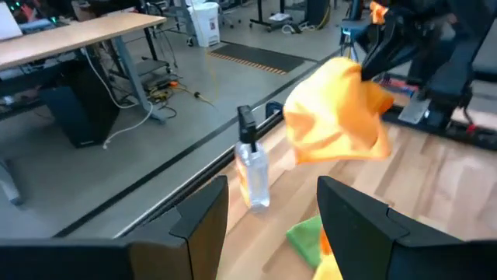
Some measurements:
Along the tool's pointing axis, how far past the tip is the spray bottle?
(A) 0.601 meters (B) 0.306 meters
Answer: (B)
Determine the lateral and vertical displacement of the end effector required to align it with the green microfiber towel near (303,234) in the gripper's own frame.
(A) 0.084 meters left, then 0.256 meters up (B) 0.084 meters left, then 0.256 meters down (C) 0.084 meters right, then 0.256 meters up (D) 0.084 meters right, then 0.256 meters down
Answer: (D)
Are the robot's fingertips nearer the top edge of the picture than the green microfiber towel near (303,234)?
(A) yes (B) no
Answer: (A)
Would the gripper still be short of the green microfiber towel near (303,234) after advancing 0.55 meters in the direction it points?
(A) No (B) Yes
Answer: (A)
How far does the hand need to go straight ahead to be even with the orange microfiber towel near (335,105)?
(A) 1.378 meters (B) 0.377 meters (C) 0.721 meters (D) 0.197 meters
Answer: (D)
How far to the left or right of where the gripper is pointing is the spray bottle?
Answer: 0.010 meters left.
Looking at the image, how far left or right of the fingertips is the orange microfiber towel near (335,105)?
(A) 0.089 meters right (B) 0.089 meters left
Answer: (A)
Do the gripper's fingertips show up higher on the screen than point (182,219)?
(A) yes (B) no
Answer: (A)
